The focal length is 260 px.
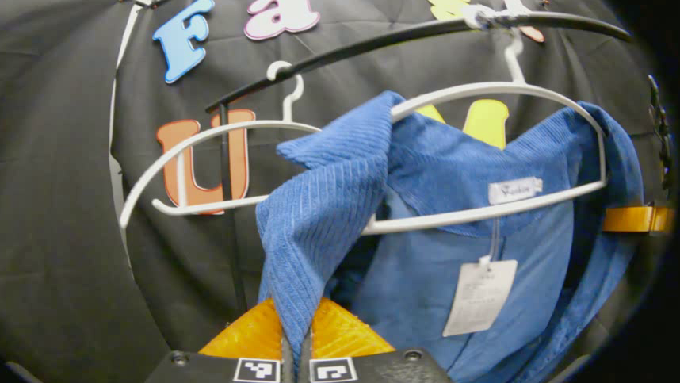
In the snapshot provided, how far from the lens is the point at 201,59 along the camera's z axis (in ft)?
1.83

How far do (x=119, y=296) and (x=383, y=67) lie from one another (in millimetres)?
1070

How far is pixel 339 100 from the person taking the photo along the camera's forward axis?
0.58 meters

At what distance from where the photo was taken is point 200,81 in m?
0.57

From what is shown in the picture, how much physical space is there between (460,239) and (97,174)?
0.84m

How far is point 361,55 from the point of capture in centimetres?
57.3

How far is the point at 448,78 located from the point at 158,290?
1152 mm

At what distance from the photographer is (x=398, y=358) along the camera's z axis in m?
0.07

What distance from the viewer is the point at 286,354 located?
2.95 inches

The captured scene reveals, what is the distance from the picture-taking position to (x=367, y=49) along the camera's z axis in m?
0.21

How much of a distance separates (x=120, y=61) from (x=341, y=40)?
2.558 ft

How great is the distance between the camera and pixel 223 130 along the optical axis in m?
0.21

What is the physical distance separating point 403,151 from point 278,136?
0.47m

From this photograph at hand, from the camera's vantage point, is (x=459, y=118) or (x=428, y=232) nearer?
(x=428, y=232)

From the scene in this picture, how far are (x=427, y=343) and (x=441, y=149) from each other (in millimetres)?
168

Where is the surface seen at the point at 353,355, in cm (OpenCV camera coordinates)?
(0.8, 6.9, 7.6)

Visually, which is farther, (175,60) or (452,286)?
(175,60)

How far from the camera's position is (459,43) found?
21.94 inches

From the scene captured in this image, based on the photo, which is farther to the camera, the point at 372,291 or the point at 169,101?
the point at 169,101

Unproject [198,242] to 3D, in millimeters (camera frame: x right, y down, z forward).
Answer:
(-386, 165, 611)

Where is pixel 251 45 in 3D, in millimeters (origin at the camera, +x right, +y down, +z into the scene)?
(-229, -466, 567)
